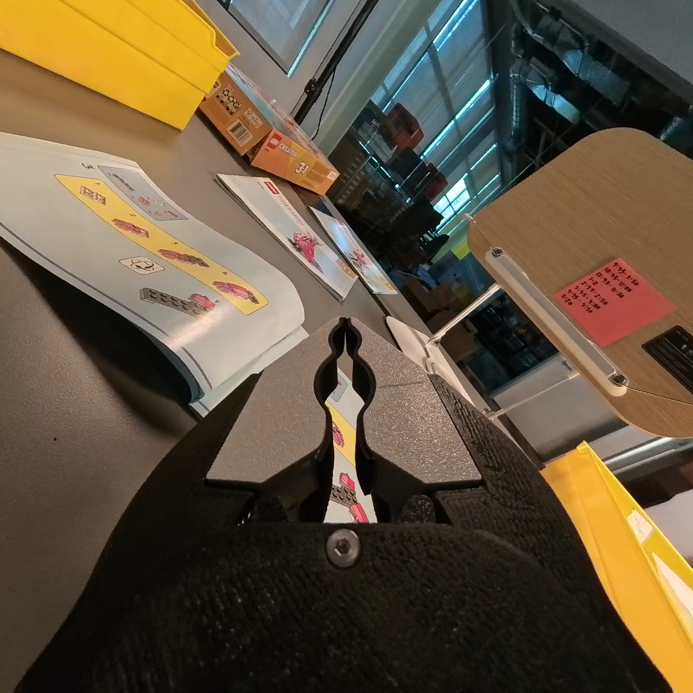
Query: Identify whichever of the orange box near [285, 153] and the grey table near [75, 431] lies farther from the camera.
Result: the orange box
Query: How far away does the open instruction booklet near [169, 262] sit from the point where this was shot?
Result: about 0.174 m
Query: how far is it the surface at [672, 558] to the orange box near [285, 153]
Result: about 0.690 m
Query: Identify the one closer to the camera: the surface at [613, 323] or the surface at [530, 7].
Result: the surface at [613, 323]
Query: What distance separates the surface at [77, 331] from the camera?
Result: about 0.129 m
